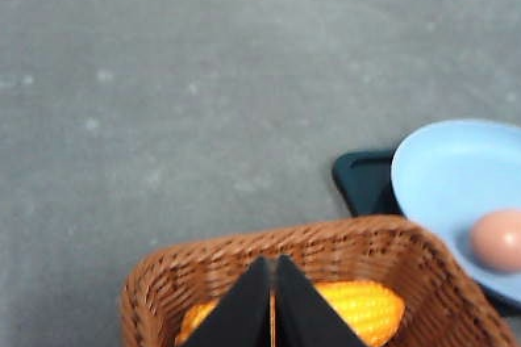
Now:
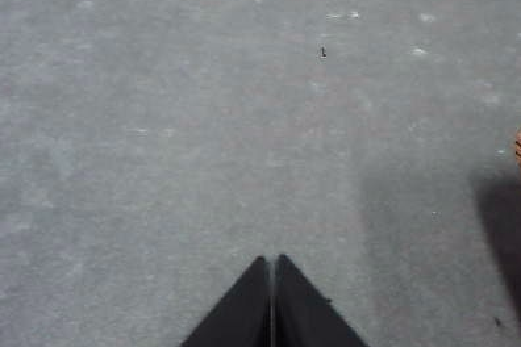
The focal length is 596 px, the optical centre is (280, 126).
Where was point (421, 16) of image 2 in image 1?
[99, 74]
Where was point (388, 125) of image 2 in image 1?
[48, 233]
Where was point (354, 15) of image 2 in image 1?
[27, 80]
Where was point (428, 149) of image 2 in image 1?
[85, 255]
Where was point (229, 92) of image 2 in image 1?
out of view
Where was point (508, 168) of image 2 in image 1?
hidden
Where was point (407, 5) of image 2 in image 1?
[85, 61]
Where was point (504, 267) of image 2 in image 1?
out of view
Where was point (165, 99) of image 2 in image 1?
out of view
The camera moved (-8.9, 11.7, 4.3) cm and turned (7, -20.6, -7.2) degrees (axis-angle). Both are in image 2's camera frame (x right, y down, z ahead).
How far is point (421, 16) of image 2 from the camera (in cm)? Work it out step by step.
In image 1: (99, 74)
Lens distortion: small
With the camera's turn undone = (99, 74) rotated by (-7, 20.6, 7.2) degrees = (322, 140)
Shift in y = 140 - 16 = 124 px
Pixels from centre = 140 - 126 = 14 px
Depth = (focal length * move down - pixels from centre * move ahead) / shift = (596 * 11.7 - 14 * 4.3) / 124 = (6973.2 - 60.2) / 124 = 6913 / 124 = 55.8 cm
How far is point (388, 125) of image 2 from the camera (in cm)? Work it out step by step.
In image 1: (48, 233)
Lens distortion: small
With the camera's turn undone = (48, 233) rotated by (-7, 20.6, 7.2) degrees = (255, 284)
Shift in y = 284 - 125 = 159 px
Pixels from centre = 284 - 126 = 158 px
Depth = (focal length * move down - pixels from centre * move ahead) / shift = (596 * 11.7 - 158 * 4.3) / 159 = (6973.2 - 679.4) / 159 = 6293.8 / 159 = 39.6 cm
